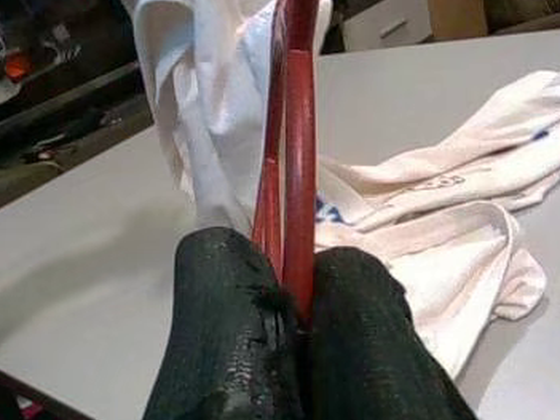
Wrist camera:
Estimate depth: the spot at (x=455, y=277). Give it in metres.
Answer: Depth: 0.308 metres.
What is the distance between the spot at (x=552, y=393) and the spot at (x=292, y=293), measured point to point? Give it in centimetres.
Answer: 22.8 centimetres or so.
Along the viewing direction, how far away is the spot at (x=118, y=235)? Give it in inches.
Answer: It's about 21.2 inches away.
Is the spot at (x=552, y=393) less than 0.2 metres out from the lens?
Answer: no
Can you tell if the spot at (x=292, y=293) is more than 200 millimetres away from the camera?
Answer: no
